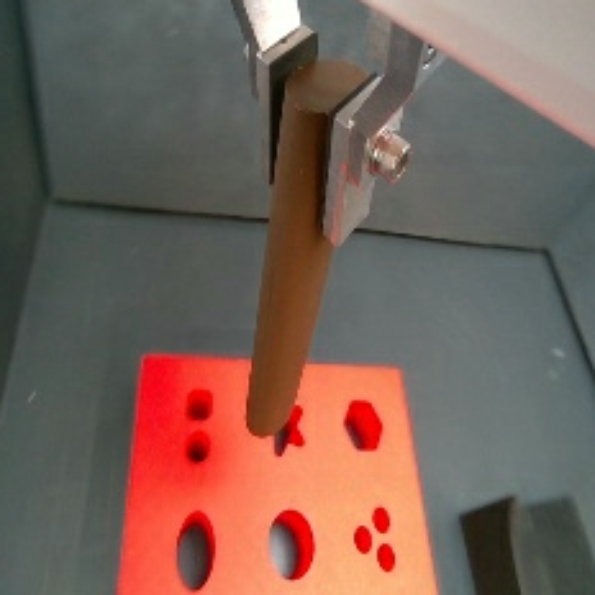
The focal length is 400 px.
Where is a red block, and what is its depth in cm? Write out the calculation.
Location: (342, 475)
Edge pixels: (132, 475), (416, 475)
Span in pixels = 416 - 132 = 284 px
Actual span ~ 22.6 cm
Depth = focal length * actual span / span in pixels = 400 * 22.6 / 284 = 31.8 cm
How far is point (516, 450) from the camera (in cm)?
42.8
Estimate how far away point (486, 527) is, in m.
0.349
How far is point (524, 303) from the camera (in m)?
0.523
